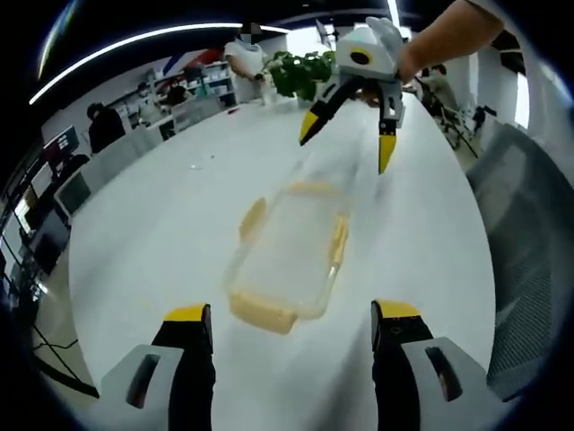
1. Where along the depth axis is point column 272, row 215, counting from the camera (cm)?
Around 25.2 centimetres.
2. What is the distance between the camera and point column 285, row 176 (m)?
Close to 0.323 metres.
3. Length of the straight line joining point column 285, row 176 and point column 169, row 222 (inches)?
I'd say 8.5 inches.
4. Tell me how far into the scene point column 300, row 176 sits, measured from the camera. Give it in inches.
It's about 12.5 inches away.
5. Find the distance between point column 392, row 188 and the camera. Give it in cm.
It's 26.9 centimetres away.
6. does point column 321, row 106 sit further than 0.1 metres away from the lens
Yes.
